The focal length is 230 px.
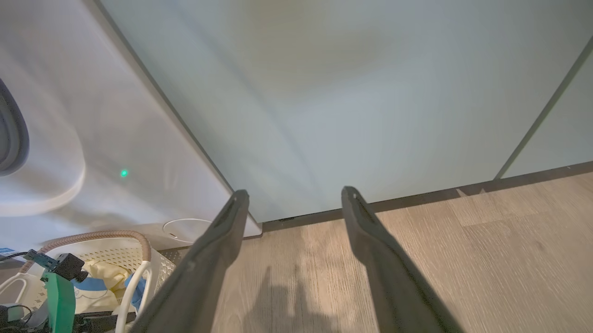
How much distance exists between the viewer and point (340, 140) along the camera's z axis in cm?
27.2

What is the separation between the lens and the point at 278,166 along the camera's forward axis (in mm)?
299

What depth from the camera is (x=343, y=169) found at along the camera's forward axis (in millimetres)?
315

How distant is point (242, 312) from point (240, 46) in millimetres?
422

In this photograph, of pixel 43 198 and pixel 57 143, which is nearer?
pixel 57 143

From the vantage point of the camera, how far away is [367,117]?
249 millimetres

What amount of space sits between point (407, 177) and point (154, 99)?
34.4 cm

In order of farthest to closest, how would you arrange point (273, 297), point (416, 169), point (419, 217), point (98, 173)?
point (419, 217)
point (273, 297)
point (416, 169)
point (98, 173)

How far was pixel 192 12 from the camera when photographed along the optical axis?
0.525 feet

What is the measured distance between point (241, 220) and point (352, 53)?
0.571 ft

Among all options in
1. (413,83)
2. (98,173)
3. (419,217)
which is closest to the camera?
(413,83)

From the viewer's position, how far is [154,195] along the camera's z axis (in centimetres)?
32.4

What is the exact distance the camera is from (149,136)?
241 millimetres

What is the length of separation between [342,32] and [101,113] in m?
0.24

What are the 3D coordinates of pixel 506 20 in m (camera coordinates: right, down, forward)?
(0.182, -0.126, 0.182)

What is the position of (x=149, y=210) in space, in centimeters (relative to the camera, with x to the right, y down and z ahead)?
(-23.2, 7.1, 35.5)

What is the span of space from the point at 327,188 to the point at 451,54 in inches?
8.68

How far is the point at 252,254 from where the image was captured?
46.5 cm

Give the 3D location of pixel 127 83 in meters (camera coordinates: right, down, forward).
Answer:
(-0.148, -0.073, 0.194)

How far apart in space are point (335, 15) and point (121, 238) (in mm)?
476

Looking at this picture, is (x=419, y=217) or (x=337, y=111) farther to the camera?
(x=419, y=217)

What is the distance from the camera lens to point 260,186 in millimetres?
328
